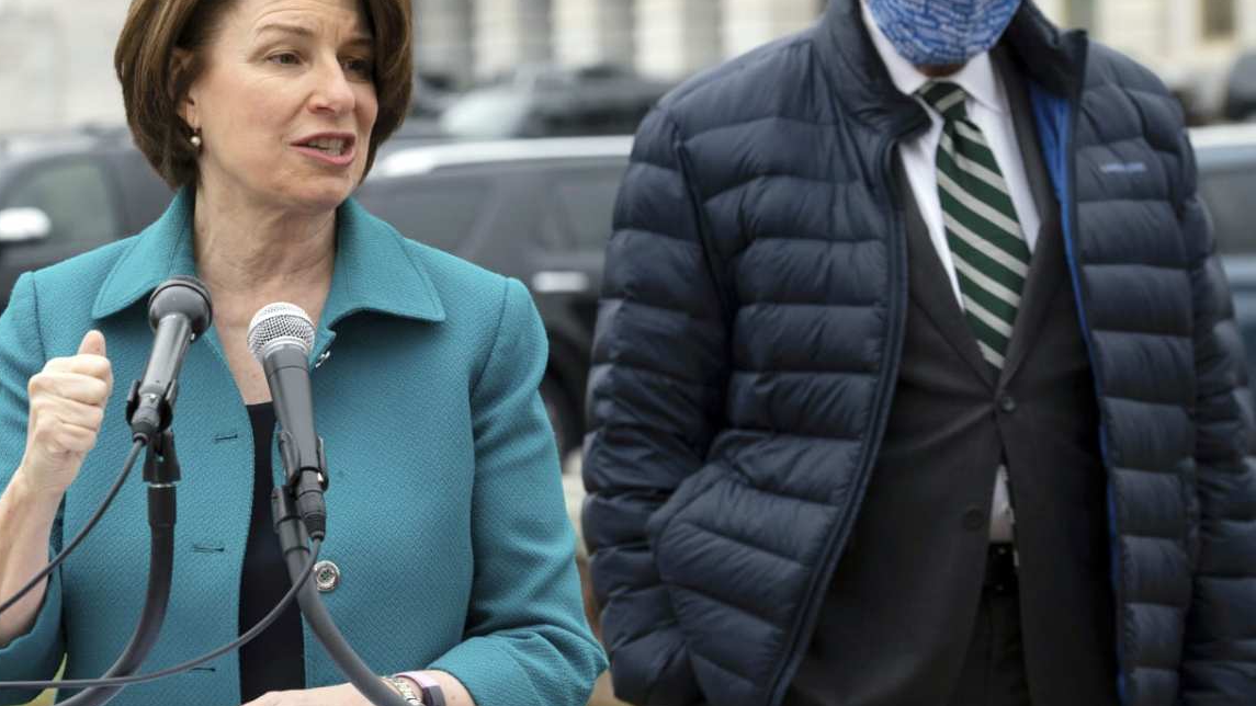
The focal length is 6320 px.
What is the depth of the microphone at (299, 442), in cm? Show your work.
Edge pixels: (290, 303), (310, 537)
True size parallel to the image plane: about 23.2 cm
Size in the image = sqrt((310 - 290)^2 + (537 - 303)^2) = 235 px
Distance from the camera = focal length * true size / size in the image = 6320 * 23.2 / 235 = 623.9 cm
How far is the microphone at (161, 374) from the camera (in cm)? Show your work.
Edge pixels: (181, 276), (149, 443)
True size parallel to the image plane: about 16.8 cm
Size in the image = sqrt((181 - 149)^2 + (443 - 276)^2) = 170 px
Distance from the camera = focal length * true size / size in the image = 6320 * 16.8 / 170 = 624.6 cm
